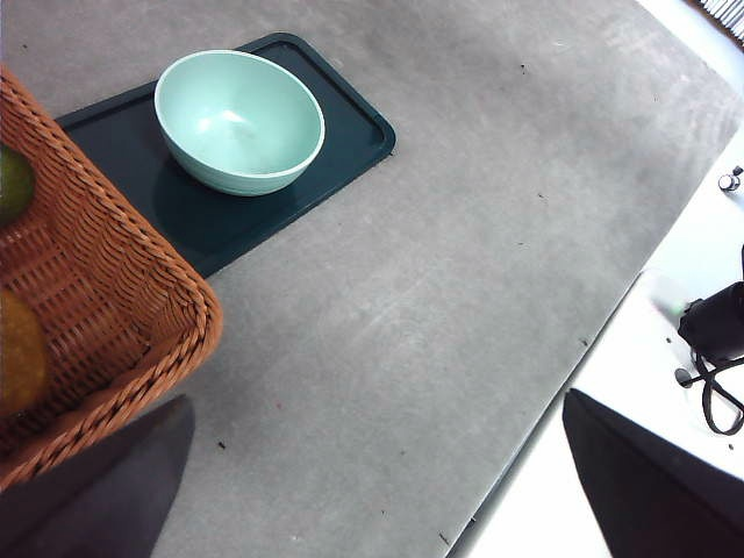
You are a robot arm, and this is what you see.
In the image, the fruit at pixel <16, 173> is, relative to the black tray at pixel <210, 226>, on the left.
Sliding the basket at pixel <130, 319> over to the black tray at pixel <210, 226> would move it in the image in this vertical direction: up.
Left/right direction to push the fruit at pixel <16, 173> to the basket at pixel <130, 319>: right.
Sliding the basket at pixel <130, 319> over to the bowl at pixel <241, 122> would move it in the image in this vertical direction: up.
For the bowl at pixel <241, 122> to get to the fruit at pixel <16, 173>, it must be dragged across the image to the left.
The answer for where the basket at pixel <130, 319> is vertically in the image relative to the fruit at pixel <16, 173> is down.
